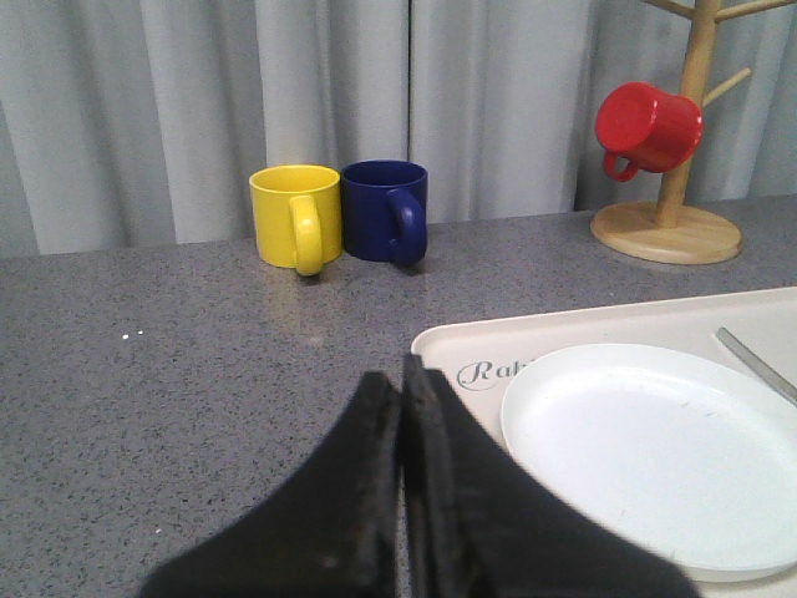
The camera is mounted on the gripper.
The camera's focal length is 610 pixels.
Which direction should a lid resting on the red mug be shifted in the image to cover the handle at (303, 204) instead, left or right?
left
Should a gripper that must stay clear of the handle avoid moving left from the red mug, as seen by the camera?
yes
